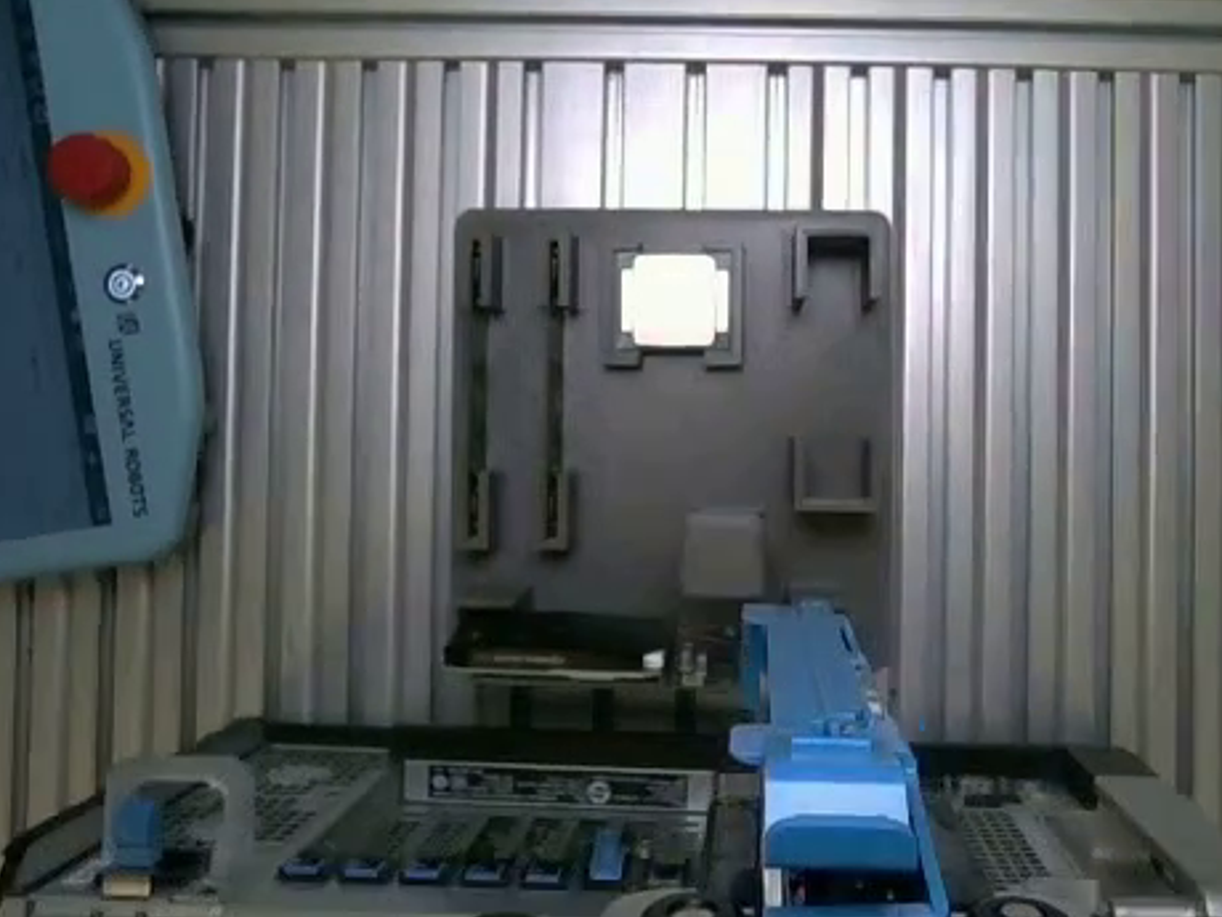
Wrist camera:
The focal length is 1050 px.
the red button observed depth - 44.7 centimeters
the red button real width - 3.3 centimeters
